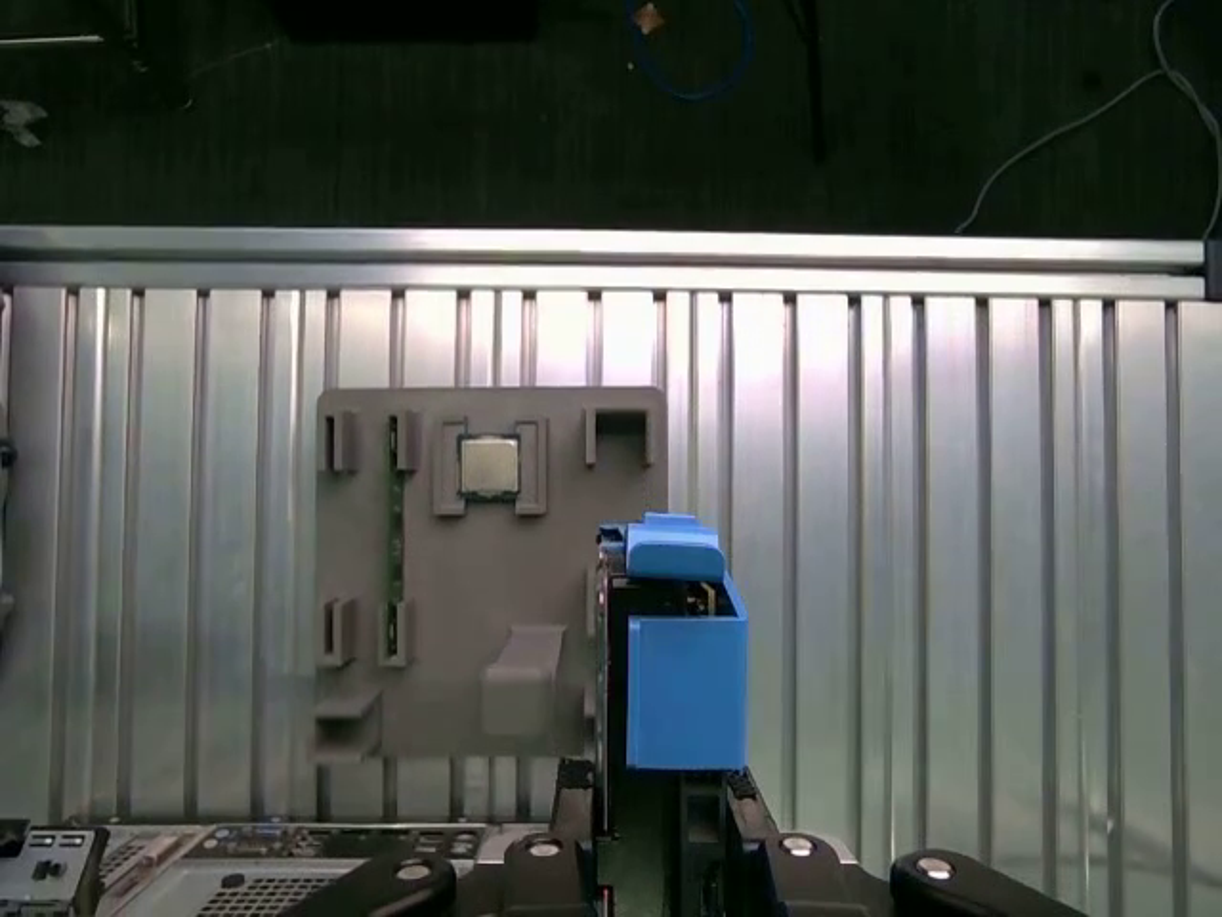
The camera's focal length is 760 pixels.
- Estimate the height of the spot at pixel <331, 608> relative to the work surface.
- around 23 millimeters
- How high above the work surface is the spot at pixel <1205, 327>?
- around 0 millimeters
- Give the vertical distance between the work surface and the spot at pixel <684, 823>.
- around 325 millimeters
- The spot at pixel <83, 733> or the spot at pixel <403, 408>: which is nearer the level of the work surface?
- the spot at pixel <83, 733>
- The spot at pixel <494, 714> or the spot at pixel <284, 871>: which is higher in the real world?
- the spot at pixel <494, 714>
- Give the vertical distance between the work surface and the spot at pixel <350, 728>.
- around 25 millimeters
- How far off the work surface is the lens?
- around 453 millimeters
